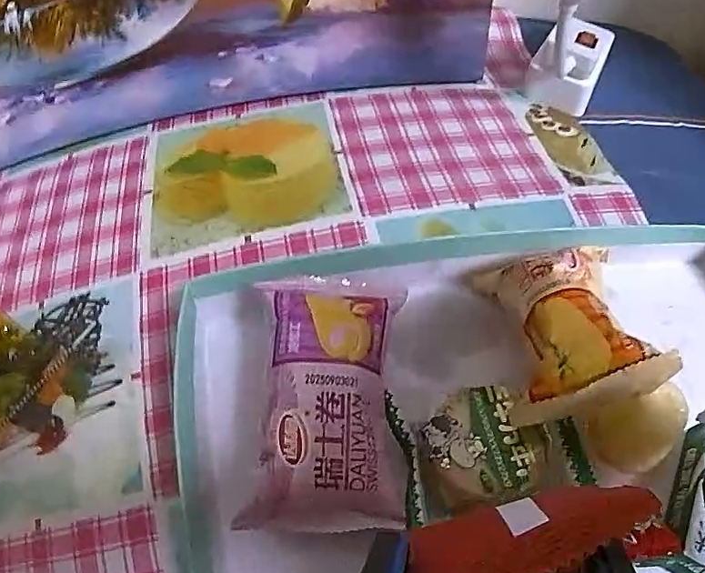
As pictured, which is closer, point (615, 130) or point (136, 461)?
point (136, 461)

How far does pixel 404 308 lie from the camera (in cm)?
26.6

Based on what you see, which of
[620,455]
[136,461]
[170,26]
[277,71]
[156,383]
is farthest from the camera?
[277,71]

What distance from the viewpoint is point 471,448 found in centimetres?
19.6

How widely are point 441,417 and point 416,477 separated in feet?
0.081

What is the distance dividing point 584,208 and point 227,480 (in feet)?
0.809

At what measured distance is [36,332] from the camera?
269 millimetres

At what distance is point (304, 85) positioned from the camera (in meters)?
0.375

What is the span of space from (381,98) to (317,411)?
255 mm

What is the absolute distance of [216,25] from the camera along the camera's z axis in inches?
13.30

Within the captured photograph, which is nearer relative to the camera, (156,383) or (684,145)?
(156,383)

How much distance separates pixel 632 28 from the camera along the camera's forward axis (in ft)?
1.606

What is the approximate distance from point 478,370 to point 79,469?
0.190 m

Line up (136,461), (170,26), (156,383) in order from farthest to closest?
(170,26) → (156,383) → (136,461)

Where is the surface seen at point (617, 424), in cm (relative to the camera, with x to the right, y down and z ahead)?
(10.6, 5.4, 20.1)

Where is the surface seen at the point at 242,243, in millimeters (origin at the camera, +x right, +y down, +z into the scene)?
(-59, -24, 296)

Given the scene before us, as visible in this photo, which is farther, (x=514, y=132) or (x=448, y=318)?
(x=514, y=132)

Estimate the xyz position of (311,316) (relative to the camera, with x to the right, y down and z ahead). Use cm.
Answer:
(-1.6, 1.1, 21.6)

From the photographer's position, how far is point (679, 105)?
40.3 cm

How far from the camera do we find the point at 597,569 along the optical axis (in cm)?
8.9

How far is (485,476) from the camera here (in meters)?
0.189

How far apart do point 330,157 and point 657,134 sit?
0.244 m
